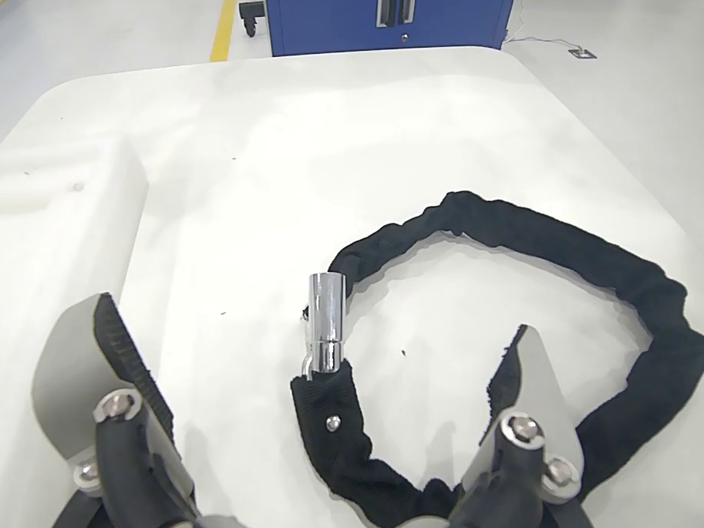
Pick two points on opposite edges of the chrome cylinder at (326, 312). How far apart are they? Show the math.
Physical span ≈ 4.8 cm
Endpoints: (325, 372), (327, 273)
Span in pixels = √((327 - 325)² + (372 - 273)²) = 99 px
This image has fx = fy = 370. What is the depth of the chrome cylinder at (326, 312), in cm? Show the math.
Distance from the camera = focal length · physical span / span in pixels = 370 · 4.8 / 99 = 17.9 cm
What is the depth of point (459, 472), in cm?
16.6
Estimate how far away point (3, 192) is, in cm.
26.4
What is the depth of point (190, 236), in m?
0.274
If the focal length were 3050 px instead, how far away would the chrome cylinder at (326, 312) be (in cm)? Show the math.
Distance from the camera = focal length · physical span / span in pixels = 3050 · 4.8 / 99 = 147.9 cm
